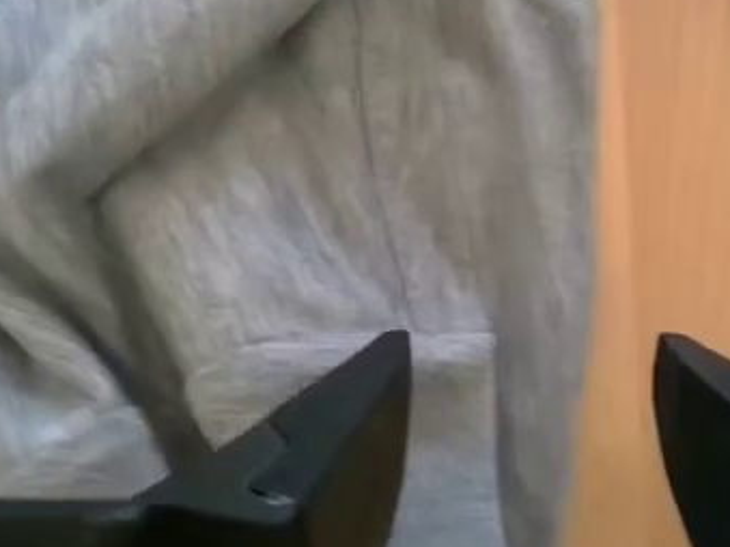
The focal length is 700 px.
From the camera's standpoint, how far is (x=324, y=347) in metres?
0.133

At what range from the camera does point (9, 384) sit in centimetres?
12.1

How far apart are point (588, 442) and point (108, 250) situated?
9.9 centimetres

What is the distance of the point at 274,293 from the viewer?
13.6 cm

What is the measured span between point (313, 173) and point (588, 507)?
0.086 metres

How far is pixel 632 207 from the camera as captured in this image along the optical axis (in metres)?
0.147

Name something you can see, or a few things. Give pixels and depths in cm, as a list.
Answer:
- cloth [446, 449]: 13.1 cm

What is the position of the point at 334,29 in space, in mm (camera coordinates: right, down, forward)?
(-6, -49, 140)

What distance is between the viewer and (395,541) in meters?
0.126

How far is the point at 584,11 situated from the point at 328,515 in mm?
118

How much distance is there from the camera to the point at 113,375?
0.127 meters

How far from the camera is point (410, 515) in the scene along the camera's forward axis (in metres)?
0.127

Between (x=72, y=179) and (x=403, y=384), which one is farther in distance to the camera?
(x=72, y=179)

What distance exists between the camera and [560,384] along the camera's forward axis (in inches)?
5.25

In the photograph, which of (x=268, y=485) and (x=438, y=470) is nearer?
(x=268, y=485)

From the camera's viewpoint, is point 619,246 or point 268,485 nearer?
point 268,485

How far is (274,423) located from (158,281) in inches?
2.65

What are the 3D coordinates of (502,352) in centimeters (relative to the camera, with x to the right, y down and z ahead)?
(2.7, 1.5, 13.5)
